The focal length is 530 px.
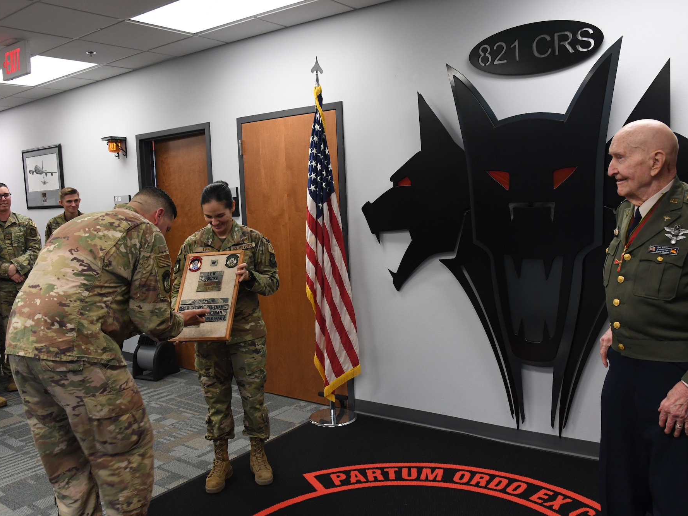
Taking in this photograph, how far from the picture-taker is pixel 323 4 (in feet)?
11.4

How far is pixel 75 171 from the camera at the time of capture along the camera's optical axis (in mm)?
5921

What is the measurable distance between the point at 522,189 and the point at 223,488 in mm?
2332

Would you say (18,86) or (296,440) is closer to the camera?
(296,440)

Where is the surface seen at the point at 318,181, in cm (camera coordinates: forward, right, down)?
(355, -17, -51)

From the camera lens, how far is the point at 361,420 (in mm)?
3708

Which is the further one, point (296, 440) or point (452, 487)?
point (296, 440)

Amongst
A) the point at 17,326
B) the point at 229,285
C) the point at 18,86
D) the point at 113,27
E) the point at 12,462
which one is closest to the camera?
the point at 17,326

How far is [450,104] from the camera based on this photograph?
10.7 feet

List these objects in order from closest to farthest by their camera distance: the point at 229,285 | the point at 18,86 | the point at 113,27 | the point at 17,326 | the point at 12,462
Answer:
the point at 17,326, the point at 229,285, the point at 12,462, the point at 113,27, the point at 18,86

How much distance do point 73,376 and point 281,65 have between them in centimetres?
293

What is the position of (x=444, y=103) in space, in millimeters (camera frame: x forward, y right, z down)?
(3283, 627, -963)

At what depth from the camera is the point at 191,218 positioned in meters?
4.93

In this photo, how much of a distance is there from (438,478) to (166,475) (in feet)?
5.00

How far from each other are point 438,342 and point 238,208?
2064 mm

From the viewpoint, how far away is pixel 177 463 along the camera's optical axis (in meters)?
3.15

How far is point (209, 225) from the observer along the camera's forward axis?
298 centimetres

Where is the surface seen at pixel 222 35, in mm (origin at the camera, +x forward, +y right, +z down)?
(4111, -937, -1724)

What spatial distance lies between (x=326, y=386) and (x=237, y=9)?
2.67 m

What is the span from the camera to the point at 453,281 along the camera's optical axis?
3.36 metres

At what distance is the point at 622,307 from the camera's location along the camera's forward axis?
179 cm

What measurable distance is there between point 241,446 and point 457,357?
1483mm

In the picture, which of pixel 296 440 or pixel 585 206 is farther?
pixel 296 440
